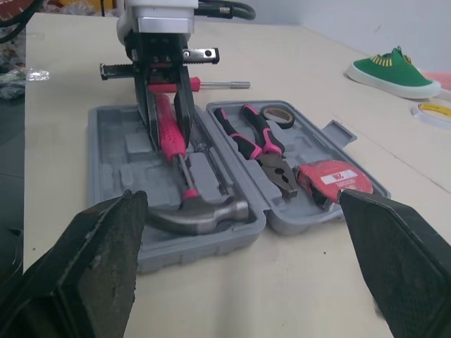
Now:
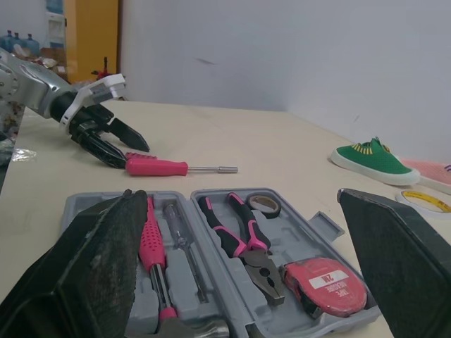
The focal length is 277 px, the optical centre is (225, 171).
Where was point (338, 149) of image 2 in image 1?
[355, 63]
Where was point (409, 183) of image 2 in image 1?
[427, 96]
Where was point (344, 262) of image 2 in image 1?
[354, 164]
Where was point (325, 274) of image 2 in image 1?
[335, 173]
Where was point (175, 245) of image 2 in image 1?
[195, 150]
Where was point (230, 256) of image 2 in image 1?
[246, 158]
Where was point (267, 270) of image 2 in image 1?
[282, 169]
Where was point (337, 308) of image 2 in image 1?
hidden
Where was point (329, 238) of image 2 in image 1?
[341, 144]
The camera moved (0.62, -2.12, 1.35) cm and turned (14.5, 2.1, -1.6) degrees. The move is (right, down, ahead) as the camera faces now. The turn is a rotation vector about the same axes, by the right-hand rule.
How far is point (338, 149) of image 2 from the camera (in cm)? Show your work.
In image 1: (355, 63)
Lens distortion: small
Without the rotation = (355, 63) rotated by (-14.5, -2.1, 1.6) degrees = (337, 142)
Disparity in y = 142 - 149 = -7 px, too small to triangulate
Depth by eye ~ 61.8 cm
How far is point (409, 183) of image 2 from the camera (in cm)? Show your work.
In image 1: (427, 96)
Lens distortion: small
Without the rotation = (427, 96) rotated by (-14.5, -2.1, 1.6) degrees = (407, 174)
Disparity in y = 174 - 183 = -9 px, too small to triangulate
Depth by eye ~ 54.9 cm
